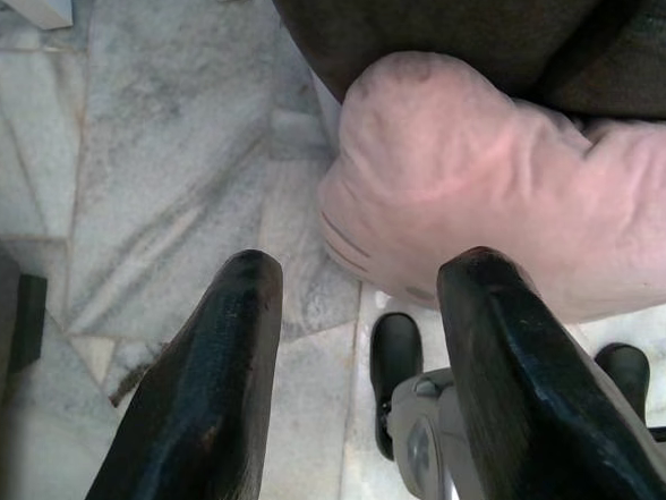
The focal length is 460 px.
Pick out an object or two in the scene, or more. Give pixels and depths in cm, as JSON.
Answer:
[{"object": "grey-white marble floor", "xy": [156, 176], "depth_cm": 66.5}]

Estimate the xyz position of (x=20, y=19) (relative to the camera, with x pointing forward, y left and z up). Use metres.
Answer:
(0.694, 0.484, 0.357)

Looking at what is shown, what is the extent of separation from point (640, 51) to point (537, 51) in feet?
0.189

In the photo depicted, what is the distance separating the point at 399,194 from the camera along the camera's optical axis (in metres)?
0.357

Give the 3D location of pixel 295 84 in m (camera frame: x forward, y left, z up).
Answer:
(0.655, 0.055, 0.240)

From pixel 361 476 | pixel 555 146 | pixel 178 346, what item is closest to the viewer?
pixel 178 346

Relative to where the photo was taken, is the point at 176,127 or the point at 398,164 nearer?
the point at 398,164

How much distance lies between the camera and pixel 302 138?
0.650 metres

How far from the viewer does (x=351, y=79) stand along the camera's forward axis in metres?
0.381

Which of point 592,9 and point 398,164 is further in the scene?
point 398,164

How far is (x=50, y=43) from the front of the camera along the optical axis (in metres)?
0.689

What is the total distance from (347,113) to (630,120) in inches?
8.56

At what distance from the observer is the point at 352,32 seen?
30.6 cm

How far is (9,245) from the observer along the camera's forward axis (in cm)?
68.1

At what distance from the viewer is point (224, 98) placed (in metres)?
0.663

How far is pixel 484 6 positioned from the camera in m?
0.257

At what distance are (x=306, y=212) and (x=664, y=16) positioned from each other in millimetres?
460

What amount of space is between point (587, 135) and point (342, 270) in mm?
360
